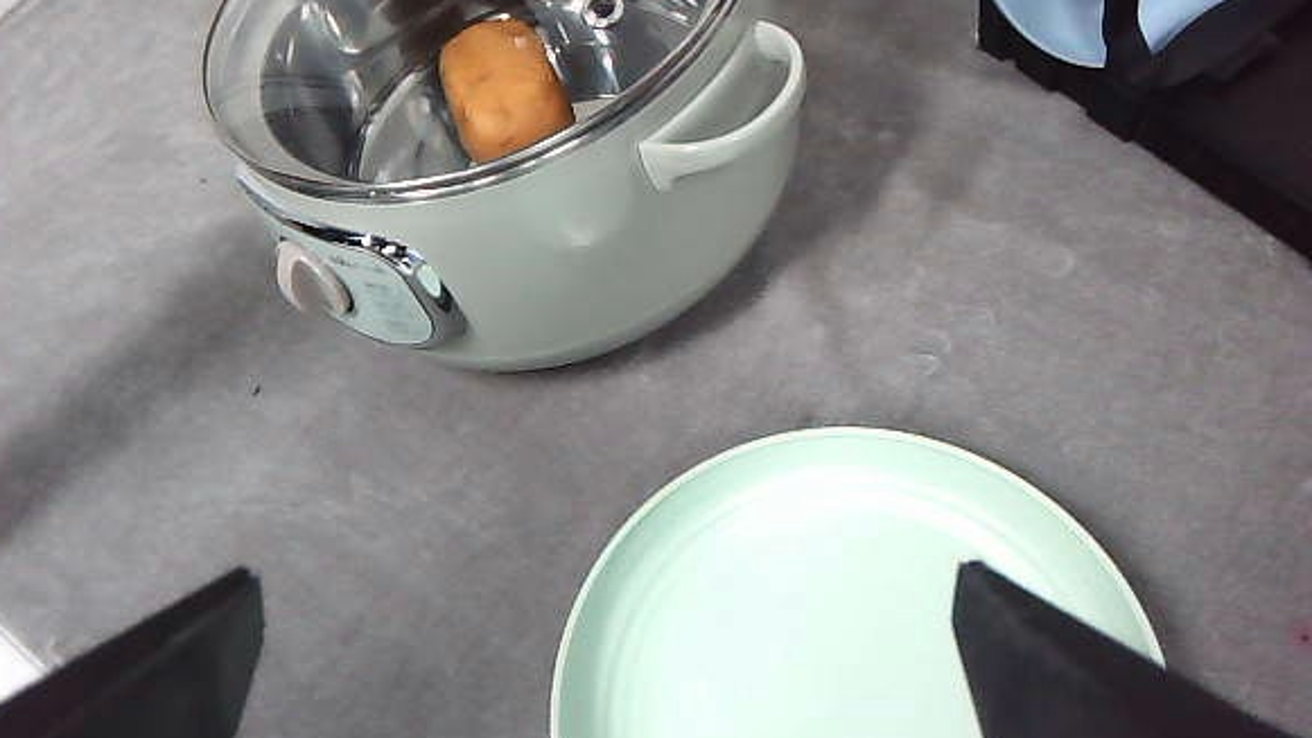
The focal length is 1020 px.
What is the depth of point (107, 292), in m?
0.59
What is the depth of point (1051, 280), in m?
0.43
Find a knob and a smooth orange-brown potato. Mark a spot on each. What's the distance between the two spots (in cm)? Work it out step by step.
Knob: pixel (310, 287), depth ≈ 42.2 cm
Smooth orange-brown potato: pixel (506, 95), depth ≈ 44.5 cm
Gap across the image ≈ 11.6 cm
Depth gap = 44.5 - 42.2 = 2.3 cm
Total distance = √(gap across the image² + depth gap²) = √(11.6² + 2.3²) = 11.8 cm
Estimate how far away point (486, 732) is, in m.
0.39
